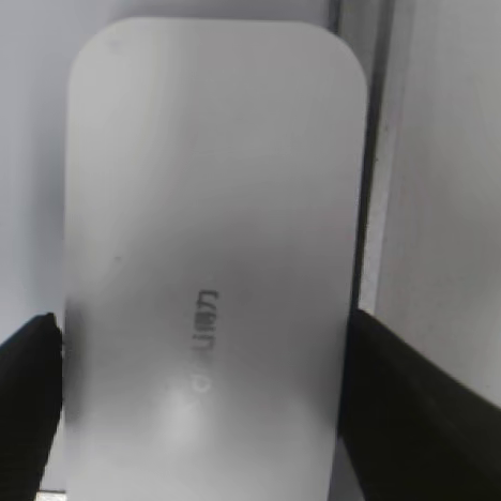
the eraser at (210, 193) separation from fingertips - 0.037 meters
